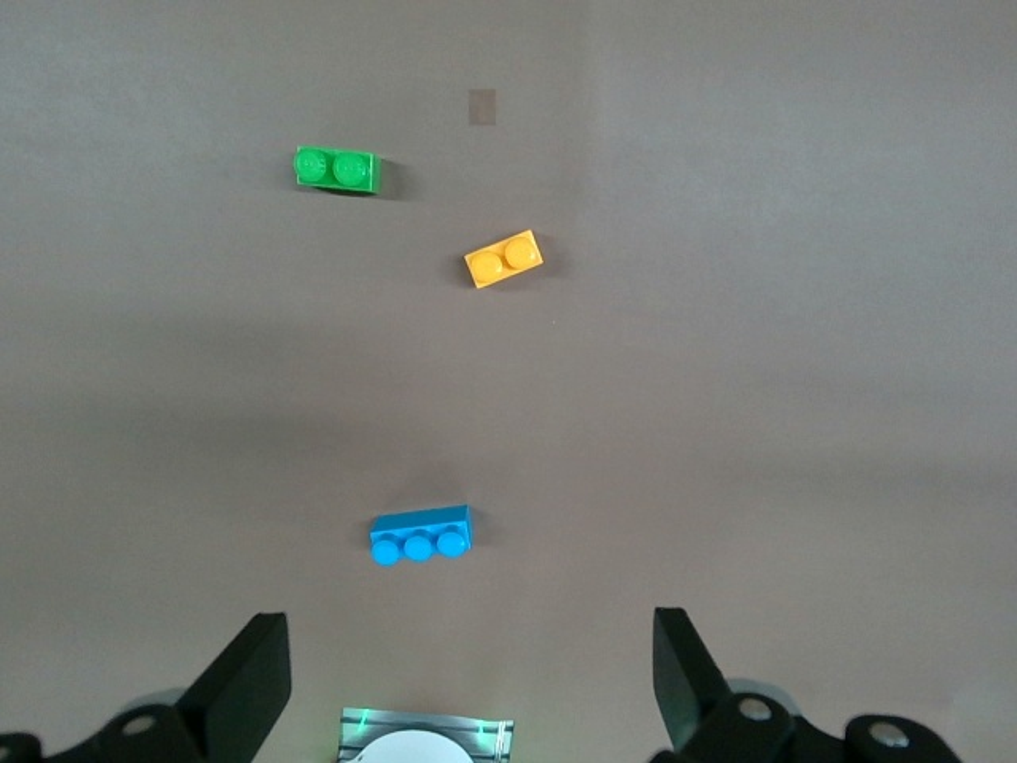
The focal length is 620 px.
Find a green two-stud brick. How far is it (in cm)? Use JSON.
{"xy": [323, 167], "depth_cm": 50.0}
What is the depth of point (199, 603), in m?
0.66
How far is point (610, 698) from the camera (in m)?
0.70
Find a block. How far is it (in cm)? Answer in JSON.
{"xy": [514, 255], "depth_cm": 52.5}
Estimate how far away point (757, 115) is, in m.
0.55
